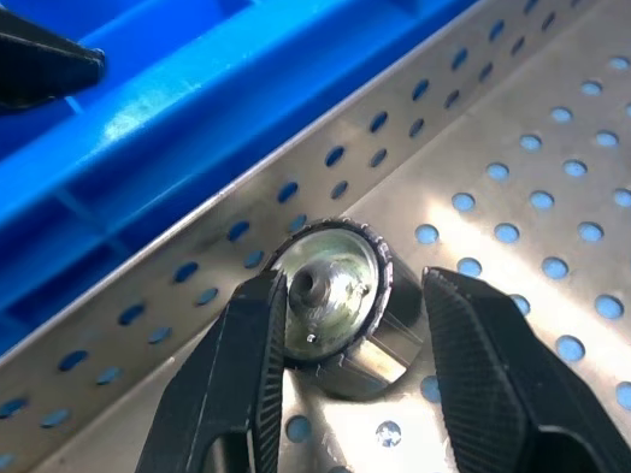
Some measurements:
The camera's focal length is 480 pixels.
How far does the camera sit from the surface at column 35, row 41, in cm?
8.5 cm.
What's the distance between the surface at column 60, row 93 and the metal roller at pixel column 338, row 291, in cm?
7.0 cm.
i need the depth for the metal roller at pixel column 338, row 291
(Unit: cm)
10.2 cm.
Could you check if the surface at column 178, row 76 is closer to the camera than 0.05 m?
No.
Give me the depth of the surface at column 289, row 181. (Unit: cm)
11.6 cm.
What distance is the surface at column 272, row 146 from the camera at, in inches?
4.7 in.
